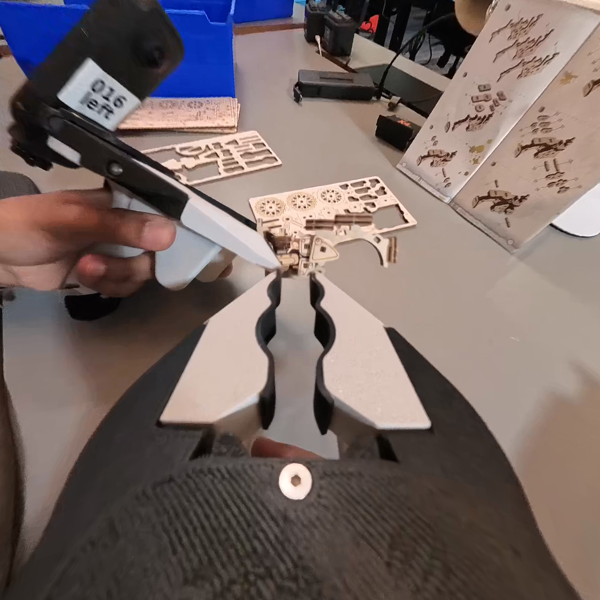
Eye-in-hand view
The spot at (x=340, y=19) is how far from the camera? approx. 0.538 m
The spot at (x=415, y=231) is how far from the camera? approx. 0.288 m
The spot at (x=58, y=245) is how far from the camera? approx. 0.158 m
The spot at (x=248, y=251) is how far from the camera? approx. 0.153 m
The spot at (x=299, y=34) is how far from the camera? approx. 0.646 m
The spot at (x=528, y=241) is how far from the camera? approx. 0.268 m
